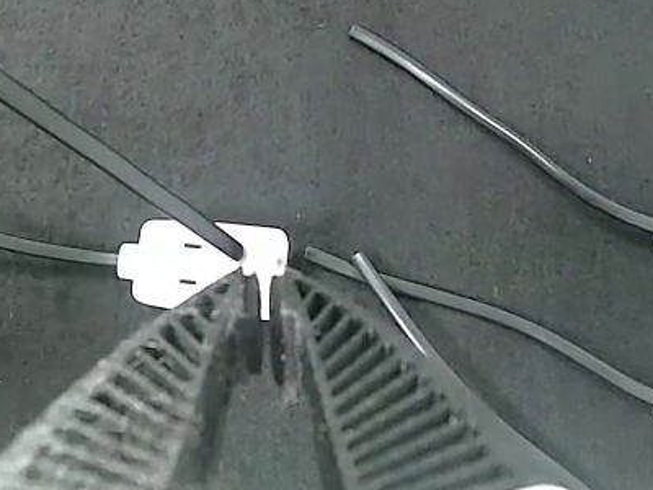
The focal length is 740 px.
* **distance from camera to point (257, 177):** 265 mm
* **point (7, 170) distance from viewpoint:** 262 mm
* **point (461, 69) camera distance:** 273 mm
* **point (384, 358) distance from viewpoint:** 112 mm
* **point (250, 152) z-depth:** 266 mm
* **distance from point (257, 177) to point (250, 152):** 9 mm
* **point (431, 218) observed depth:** 265 mm
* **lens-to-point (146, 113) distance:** 266 mm
